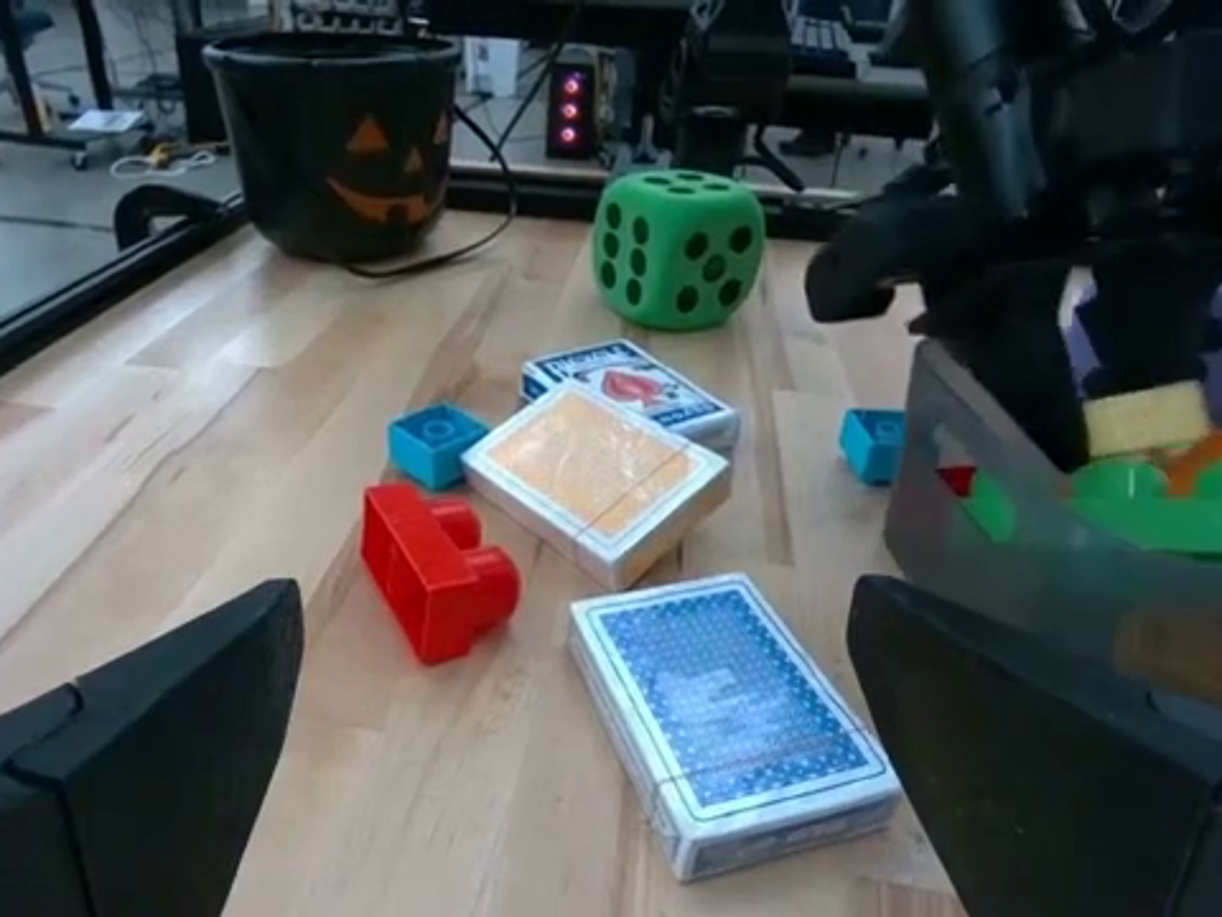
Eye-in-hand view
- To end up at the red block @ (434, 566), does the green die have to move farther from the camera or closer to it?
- closer
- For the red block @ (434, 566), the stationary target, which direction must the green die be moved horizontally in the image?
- left
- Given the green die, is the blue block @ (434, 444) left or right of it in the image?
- left
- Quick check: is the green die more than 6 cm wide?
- yes
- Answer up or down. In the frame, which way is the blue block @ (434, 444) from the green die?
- down
